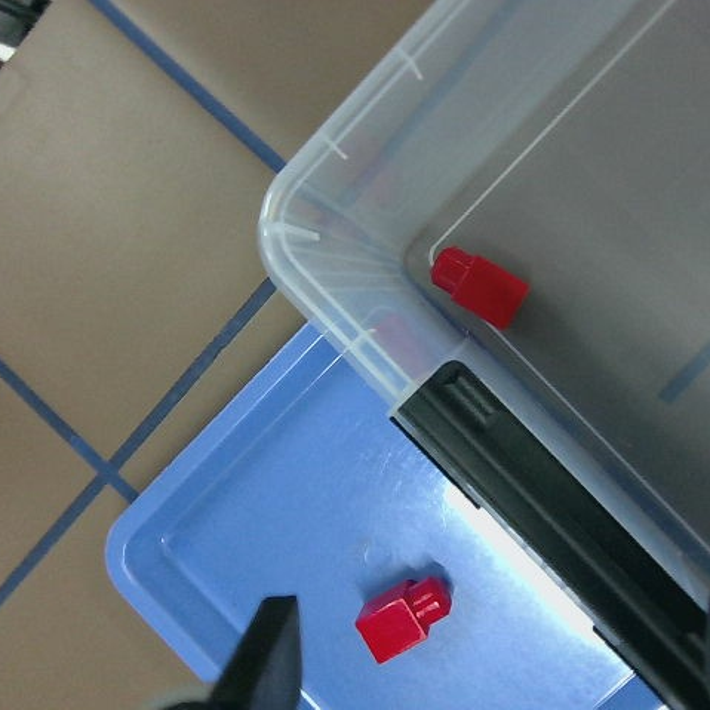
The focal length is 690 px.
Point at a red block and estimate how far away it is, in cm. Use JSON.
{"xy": [396, 620], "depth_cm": 43.0}
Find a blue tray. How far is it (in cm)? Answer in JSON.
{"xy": [300, 495], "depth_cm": 46.1}
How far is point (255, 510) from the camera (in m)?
0.465
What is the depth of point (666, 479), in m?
0.438
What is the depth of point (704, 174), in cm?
42.3
